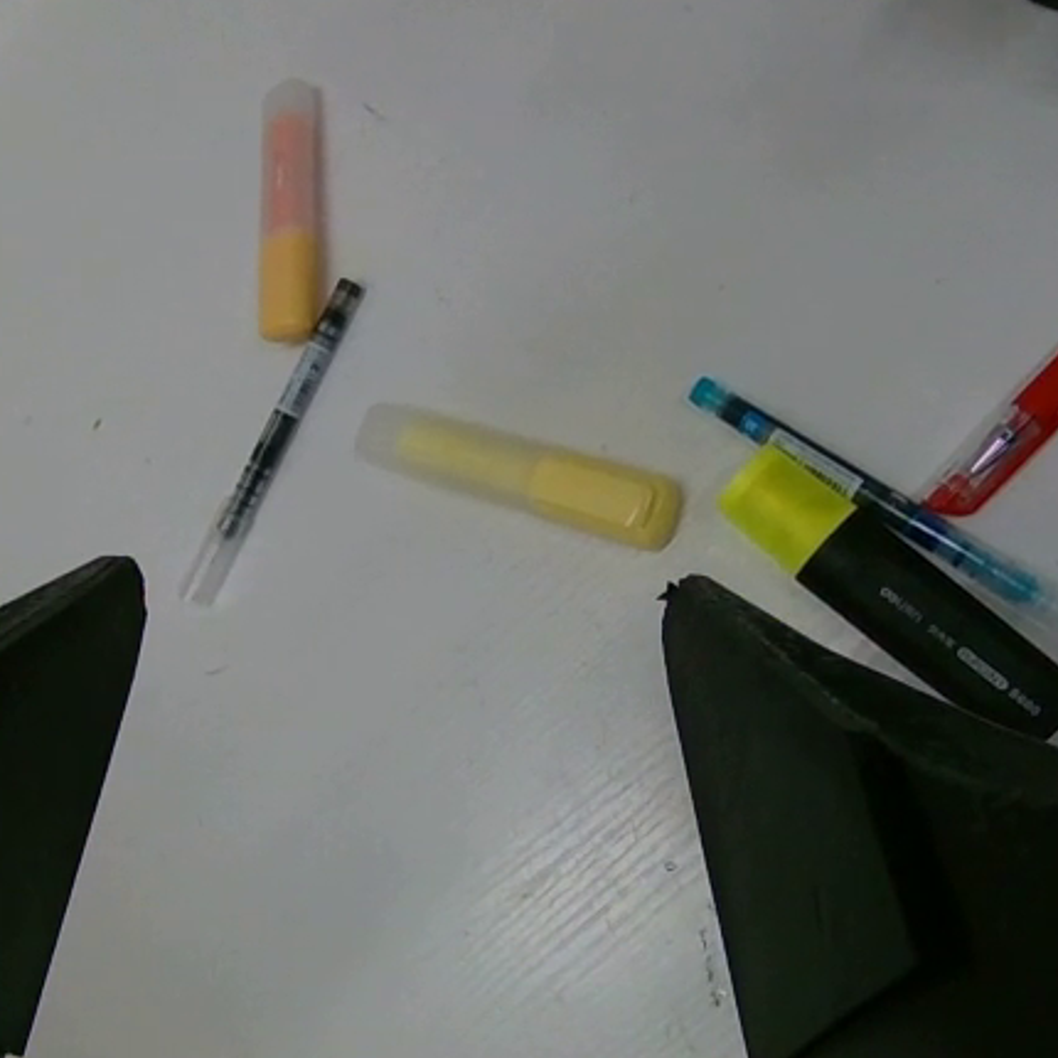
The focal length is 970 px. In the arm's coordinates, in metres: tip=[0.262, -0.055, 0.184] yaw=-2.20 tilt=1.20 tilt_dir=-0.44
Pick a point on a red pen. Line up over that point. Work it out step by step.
Red pen: at (1039, 412)
Spot straight below the gripper: (669, 675)
Offset right in the image ≈ 0.109 m
Offset up in the image ≈ 0.067 m
Image right, in the arm's axes = (cos(yaw), sin(yaw)) = (cos(-2.20), sin(-2.20)) = (-0.589, -0.808)
Image up, in the arm's axes = (-sin(yaw), cos(yaw)) = (0.808, -0.589)
Move = offset right · image right + offset up · image up = 0.109 · (-0.589, -0.808) + 0.067 · (0.808, -0.589) = (-0.010, -0.128) m
Target = tip + move = (0.262, -0.055) + (-0.010, -0.128) = (0.252, -0.183) m
Length of the move = √((-0.010)² + (-0.128)²) = 0.128 m
Lined up before the move (within 0.02 m)? 0.128 ≥ 0.02, so no
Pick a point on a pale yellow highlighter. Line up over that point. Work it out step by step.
Pale yellow highlighter: at (601, 498)
Spot straight below the gripper: (669, 675)
Offset right in the image ≈ -0.014 m
Offset up in the image ≈ 0.054 m
Image right, in the arm's axes = (cos(yaw), sin(yaw)) = (cos(-2.20), sin(-2.20)) = (-0.589, -0.808)
Image up, in the arm's axes = (-sin(yaw), cos(yaw)) = (0.808, -0.589)
Move = offset right · image right + offset up · image up = -0.014 · (-0.589, -0.808) + 0.054 · (0.808, -0.589) = (0.052, -0.020) m
Target = tip + move = (0.262, -0.055) + (0.052, -0.020) = (0.314, -0.075) m
Length of the move = √(0.052² + (-0.020)²) = 0.056 m
Lined up before the move (within 0.02 m)? 0.056 ≥ 0.02, so no
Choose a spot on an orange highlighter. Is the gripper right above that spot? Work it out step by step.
Orange highlighter: at (291, 180)
Spot straight below the gripper: (669, 675)
Offset right in the image ≈ -0.137 m
Offset up in the image ≈ 0.201 m
Image right, in the arm's axes = (cos(yaw), sin(yaw)) = (cos(-2.20), sin(-2.20)) = (-0.589, -0.808)
Image up, in the arm's axes = (-sin(yaw), cos(yaw)) = (0.808, -0.589)
Move = offset right · image right + offset up · image up = -0.137 · (-0.589, -0.808) + 0.201 · (0.808, -0.589) = (0.243, -0.008) m
Target = tip + move = (0.262, -0.055) + (0.243, -0.008) = (0.505, -0.063) m
Length of the move = √(0.243² + (-0.008)²) = 0.243 m
Lined up (within 0.02 m)? 0.243 ≥ 0.02, so no
